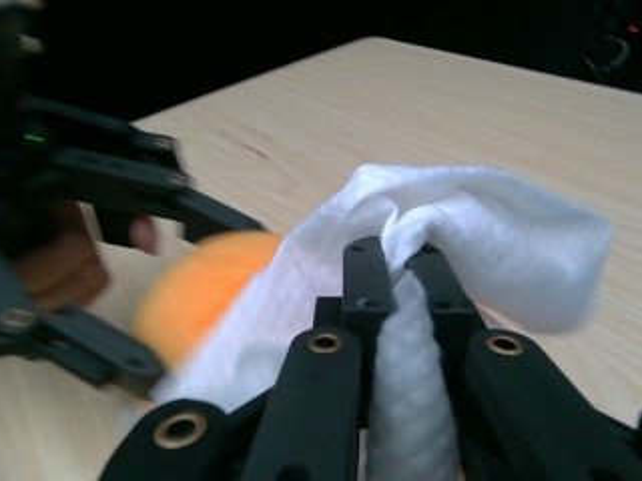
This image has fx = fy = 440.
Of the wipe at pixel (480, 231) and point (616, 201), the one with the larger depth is point (616, 201).
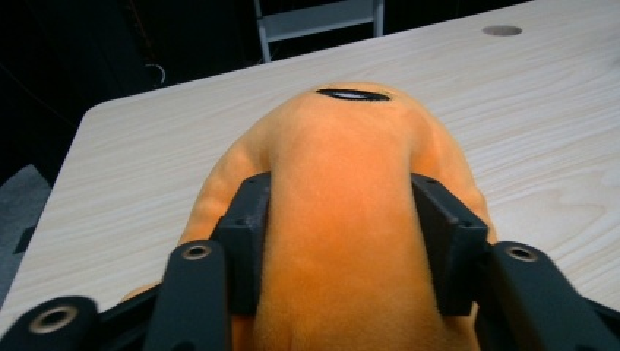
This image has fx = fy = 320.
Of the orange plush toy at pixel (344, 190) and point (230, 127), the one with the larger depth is point (230, 127).
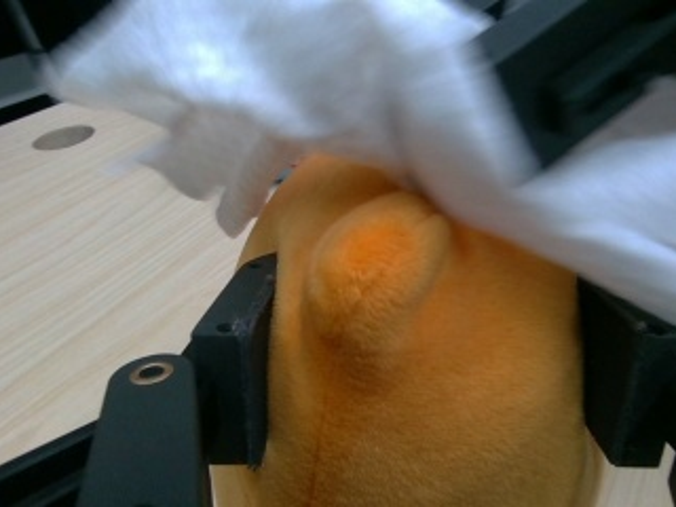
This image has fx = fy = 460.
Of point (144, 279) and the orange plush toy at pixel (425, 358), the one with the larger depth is point (144, 279).
